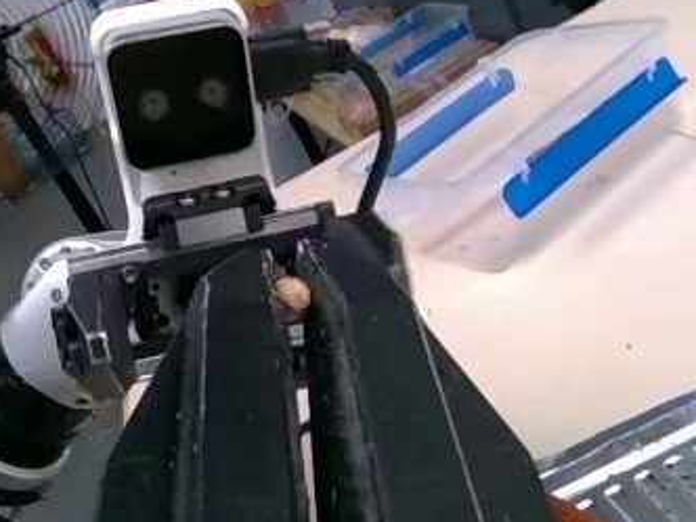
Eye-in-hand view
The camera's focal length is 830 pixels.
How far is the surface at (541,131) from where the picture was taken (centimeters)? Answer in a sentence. I'd estimate 49.3 cm.
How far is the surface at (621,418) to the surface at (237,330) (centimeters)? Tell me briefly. Roughly 31.1 cm in a straight line.
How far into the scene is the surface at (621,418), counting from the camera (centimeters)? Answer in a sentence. It's about 35.5 cm away.
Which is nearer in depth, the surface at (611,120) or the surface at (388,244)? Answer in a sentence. The surface at (388,244) is nearer.
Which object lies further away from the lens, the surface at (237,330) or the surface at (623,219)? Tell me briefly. the surface at (623,219)
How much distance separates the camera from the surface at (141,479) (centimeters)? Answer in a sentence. I'd estimate 6.3 cm.
